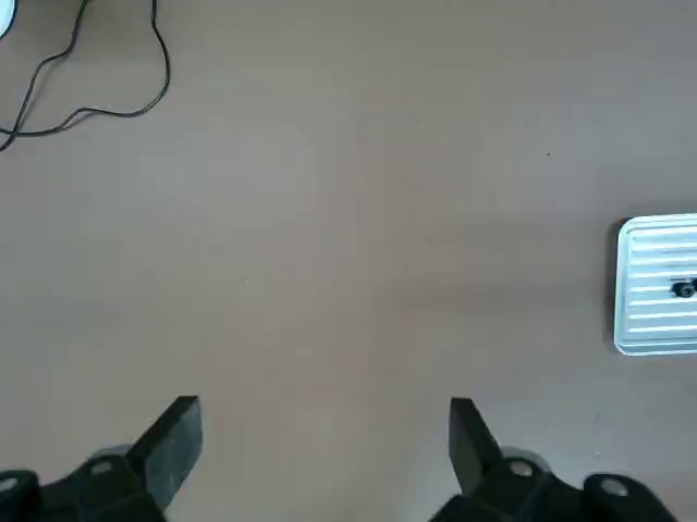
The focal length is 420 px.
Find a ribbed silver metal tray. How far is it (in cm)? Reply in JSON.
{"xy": [657, 245], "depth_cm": 58.0}
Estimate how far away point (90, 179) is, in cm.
59.1
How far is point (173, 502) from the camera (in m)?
0.67
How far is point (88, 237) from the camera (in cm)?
60.4
